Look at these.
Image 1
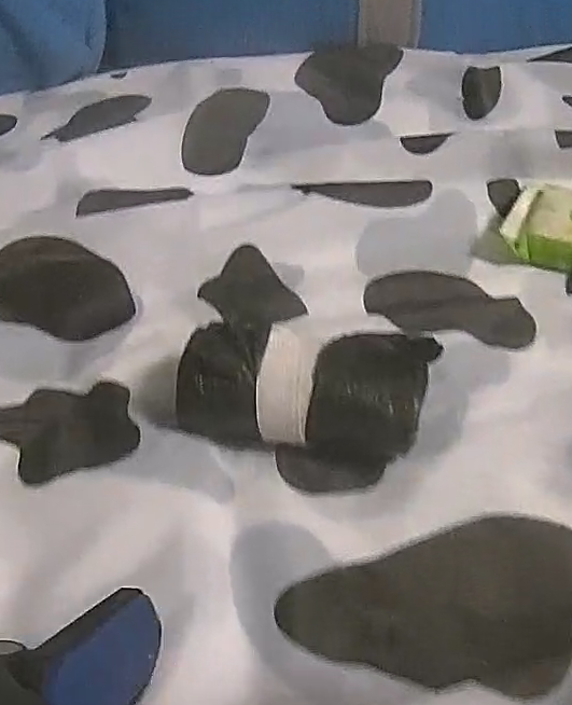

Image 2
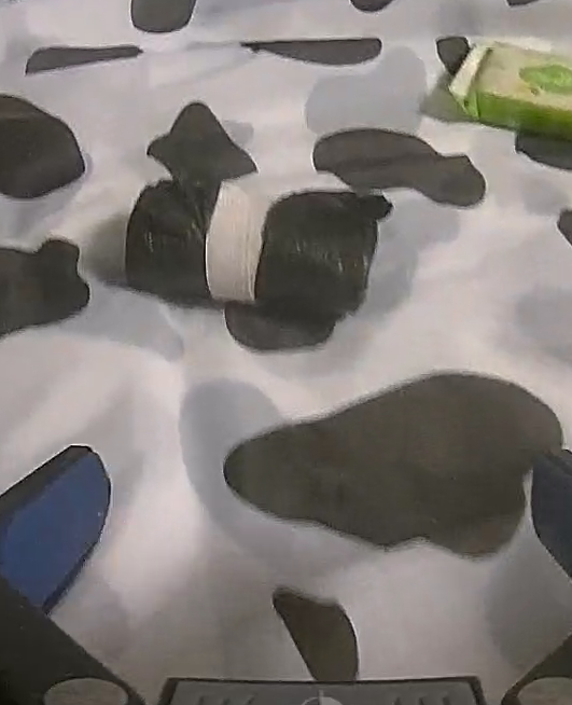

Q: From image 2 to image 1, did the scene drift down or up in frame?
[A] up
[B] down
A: [B] down
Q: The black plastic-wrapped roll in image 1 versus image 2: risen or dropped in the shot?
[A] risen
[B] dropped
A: [B] dropped
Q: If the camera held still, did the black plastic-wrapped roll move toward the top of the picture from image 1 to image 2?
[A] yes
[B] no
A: [A] yes
